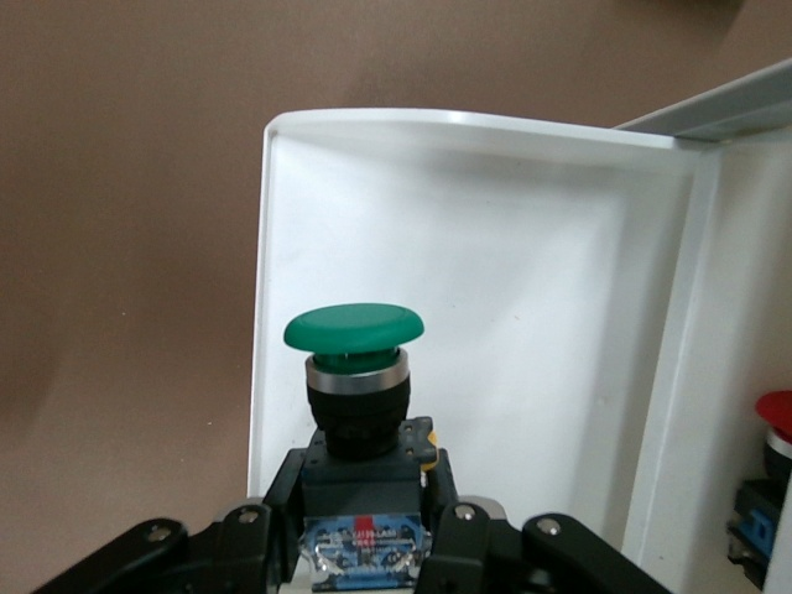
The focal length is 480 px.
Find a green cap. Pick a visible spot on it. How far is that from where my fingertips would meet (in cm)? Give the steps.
Where the fingertips would meet: pixel (367, 473), depth ≈ 16.4 cm
Green cap: pixel (353, 337), depth ≈ 12.8 cm
Forward = object depth - fingertip depth = 12.8 - 16.4 = -3.6 cm
Right of the fingertips ≈ -0.1 cm
Down from the fingertips ≈ -5.0 cm
Straight-line distance = √(forward² + right² + down²) = √((-3.6)² + (-0.1)² + (-5.0)²) = 6.2 cm
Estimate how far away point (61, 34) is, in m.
0.287
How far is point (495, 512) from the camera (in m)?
0.142
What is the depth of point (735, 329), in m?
0.186
